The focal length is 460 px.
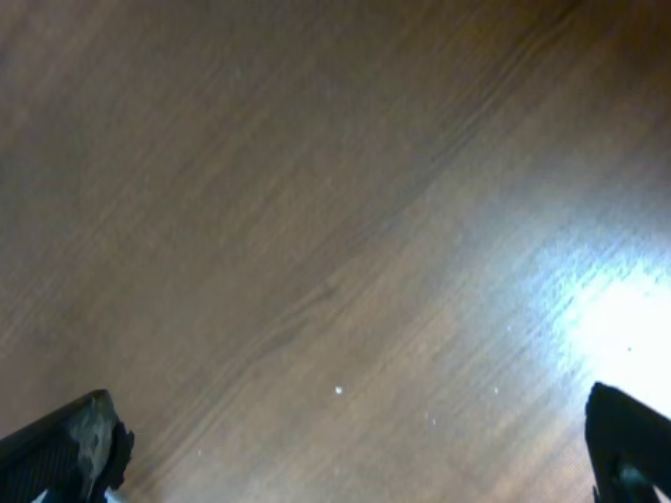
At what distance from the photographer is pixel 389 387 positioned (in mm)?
381

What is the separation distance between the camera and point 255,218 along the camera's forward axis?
0.363 m

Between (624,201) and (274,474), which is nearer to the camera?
(624,201)

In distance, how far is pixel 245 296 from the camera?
1.217 feet

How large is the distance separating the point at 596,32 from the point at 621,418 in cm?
37.0

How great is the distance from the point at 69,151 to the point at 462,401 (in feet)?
1.246

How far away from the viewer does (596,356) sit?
379 millimetres

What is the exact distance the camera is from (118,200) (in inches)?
14.22

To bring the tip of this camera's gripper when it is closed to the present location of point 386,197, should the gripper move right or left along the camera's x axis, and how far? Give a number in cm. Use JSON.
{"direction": "right", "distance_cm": 4.1}

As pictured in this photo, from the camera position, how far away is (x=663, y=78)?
1.159ft

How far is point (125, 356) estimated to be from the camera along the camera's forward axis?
37.6 centimetres

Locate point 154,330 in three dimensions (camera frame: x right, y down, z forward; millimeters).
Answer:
(-149, 65, 373)

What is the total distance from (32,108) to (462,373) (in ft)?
1.335

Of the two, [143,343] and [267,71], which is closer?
[267,71]

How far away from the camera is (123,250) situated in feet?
1.200

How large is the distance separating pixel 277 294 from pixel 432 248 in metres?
0.131

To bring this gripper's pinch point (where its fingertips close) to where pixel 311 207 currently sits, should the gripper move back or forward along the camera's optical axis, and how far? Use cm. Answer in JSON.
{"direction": "forward", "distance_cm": 26.8}

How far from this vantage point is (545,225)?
1.200ft

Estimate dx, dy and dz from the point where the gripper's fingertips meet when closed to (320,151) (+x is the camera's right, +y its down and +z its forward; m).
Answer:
(-0.011, -0.113, 0.263)

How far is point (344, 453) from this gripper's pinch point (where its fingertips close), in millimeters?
323

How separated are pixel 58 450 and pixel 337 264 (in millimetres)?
301

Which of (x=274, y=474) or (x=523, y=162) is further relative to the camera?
(x=274, y=474)

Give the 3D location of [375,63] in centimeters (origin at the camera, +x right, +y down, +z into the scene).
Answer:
(3.1, -14.6, 35.0)

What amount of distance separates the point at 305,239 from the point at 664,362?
31.9cm

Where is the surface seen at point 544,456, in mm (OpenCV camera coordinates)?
(180, 176, 389)
